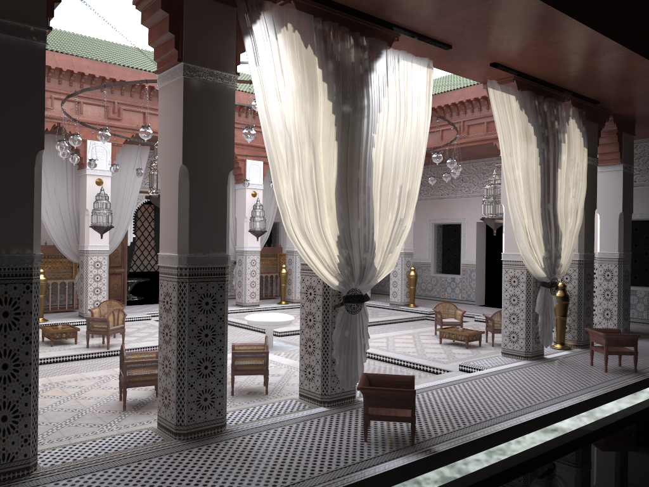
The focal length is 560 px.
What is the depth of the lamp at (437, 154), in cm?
412.6
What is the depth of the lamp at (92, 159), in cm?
475.9
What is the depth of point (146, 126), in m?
3.29
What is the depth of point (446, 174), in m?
5.26
